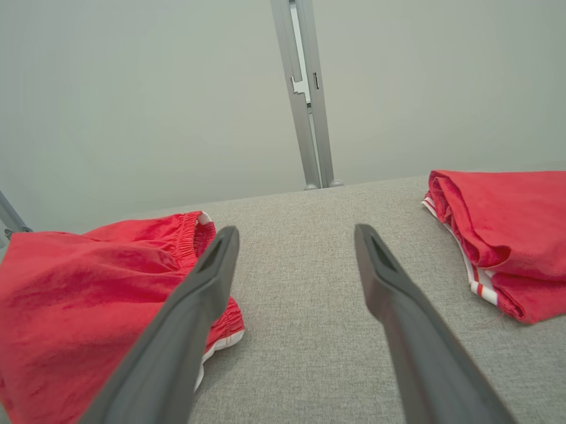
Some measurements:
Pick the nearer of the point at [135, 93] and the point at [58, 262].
The point at [58, 262]
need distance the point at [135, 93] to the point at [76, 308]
0.673 m
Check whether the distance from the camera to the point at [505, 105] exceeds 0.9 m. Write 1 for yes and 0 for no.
0
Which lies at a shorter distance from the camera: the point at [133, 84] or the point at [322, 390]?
The point at [322, 390]
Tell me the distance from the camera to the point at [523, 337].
0.189 m
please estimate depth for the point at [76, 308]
0.169 m
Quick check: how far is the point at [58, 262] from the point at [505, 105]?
0.795 m
